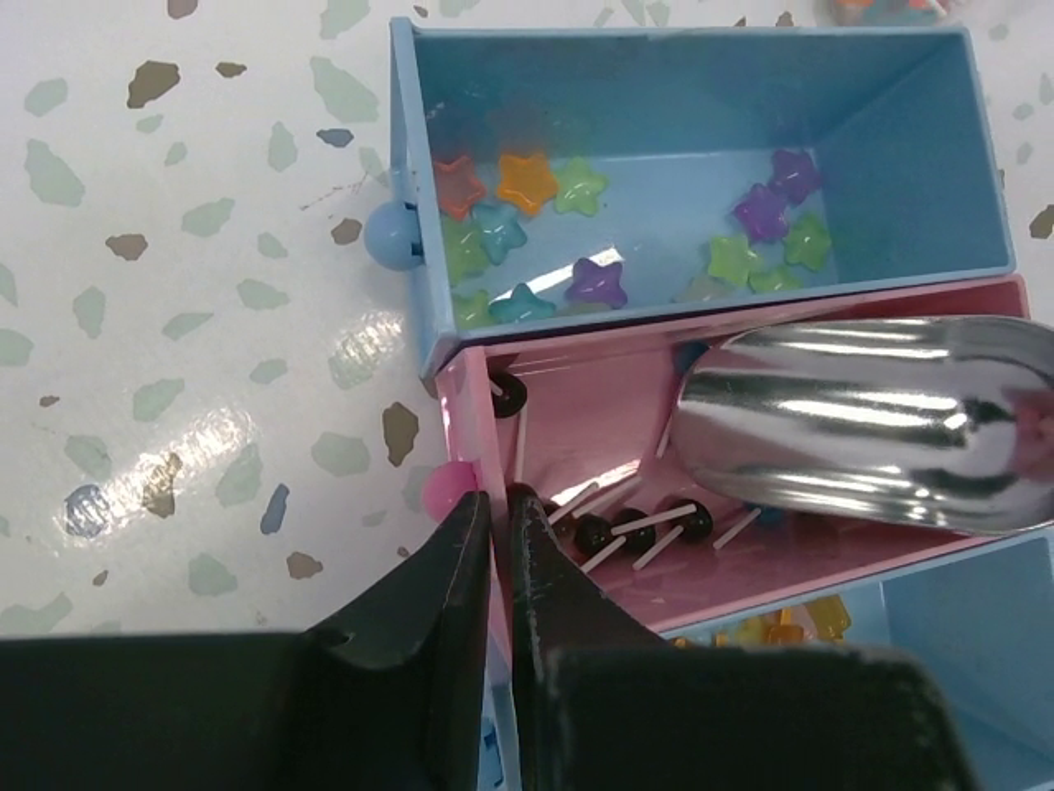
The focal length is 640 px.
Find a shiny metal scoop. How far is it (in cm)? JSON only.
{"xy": [909, 421], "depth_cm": 16.2}
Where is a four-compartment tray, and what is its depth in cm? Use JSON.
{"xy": [960, 600], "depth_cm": 21.4}
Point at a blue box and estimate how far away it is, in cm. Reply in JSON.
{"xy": [682, 116], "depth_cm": 20.9}
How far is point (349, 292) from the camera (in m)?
0.211
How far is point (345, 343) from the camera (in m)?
0.210
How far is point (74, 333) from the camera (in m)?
0.192
